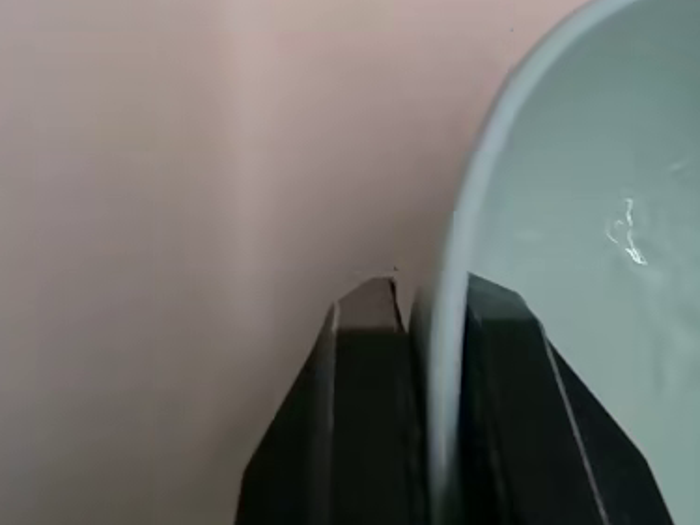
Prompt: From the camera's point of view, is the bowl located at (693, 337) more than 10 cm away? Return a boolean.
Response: True

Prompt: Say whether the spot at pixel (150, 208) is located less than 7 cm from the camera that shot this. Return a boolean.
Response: False

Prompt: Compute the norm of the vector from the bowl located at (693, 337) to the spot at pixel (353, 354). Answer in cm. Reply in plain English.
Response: 9.2 cm or so.

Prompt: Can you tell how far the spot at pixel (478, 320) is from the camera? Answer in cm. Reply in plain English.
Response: The spot at pixel (478, 320) sits about 7.2 cm away.

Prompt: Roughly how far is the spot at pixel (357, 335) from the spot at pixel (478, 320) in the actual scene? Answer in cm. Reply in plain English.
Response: That's roughly 1.2 cm.

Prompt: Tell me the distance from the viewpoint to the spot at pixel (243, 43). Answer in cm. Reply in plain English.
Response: Around 18.0 cm.

